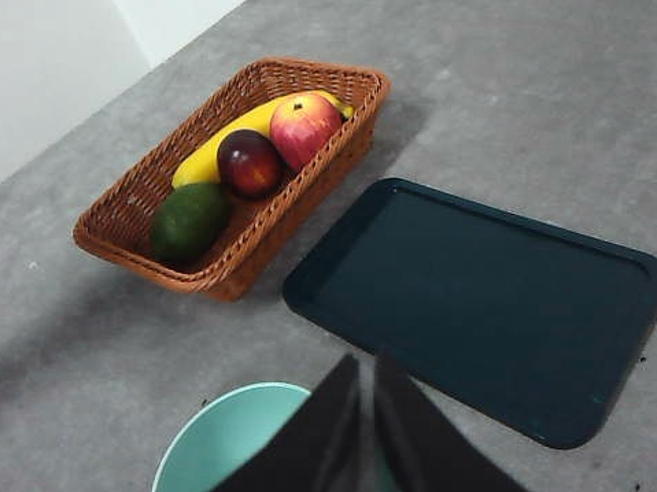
I'm checking: the basket seen at (273, 225) further than 0.71 metres from the camera? Write 1 for yes and 0 for no.
=> 0
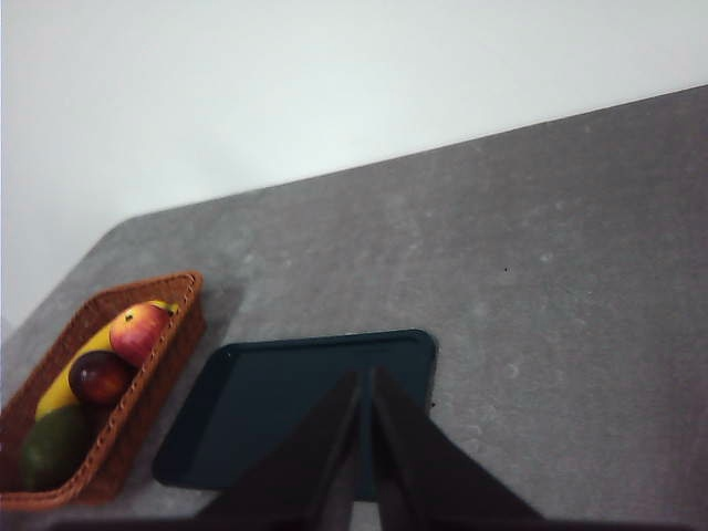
I'm checking: the red-orange fruit seen at (139, 333) further than 0.28 metres from the camera? Write 1 for yes and 0 for no.
=> 1
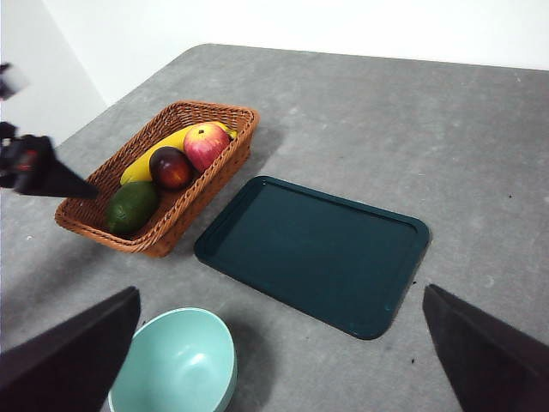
I'm checking: the avocado seen at (131, 207) further than 1.1 metres from the camera? Write 1 for yes and 0 for no.
=> 0
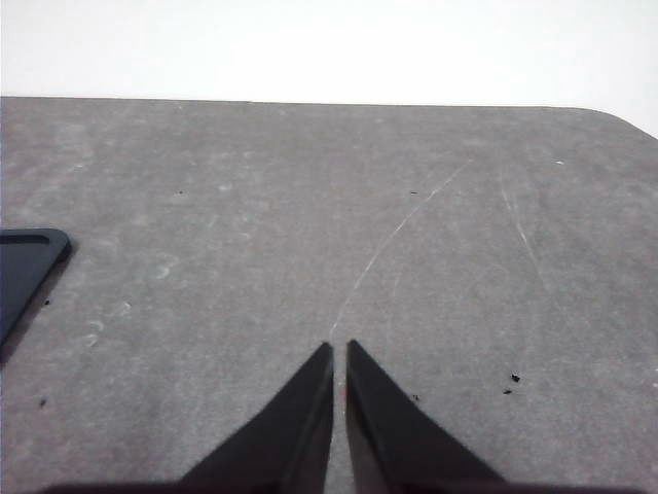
I'm checking: the spot at pixel (549, 117) further than 1 metre from the camera? Write 1 for yes and 0 for no.
=> 0
